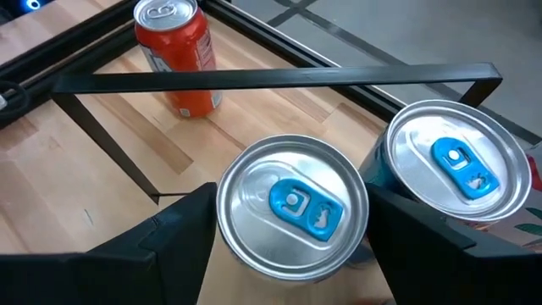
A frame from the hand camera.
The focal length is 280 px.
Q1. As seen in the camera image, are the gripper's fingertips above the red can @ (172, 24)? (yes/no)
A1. no

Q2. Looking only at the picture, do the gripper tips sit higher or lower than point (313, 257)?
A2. higher

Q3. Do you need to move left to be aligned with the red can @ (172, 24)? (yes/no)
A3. yes

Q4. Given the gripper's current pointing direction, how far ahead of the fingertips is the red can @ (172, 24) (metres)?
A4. 0.159

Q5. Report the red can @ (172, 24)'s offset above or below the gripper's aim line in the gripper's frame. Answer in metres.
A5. 0.074 up

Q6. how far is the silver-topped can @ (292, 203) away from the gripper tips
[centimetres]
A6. 1.6

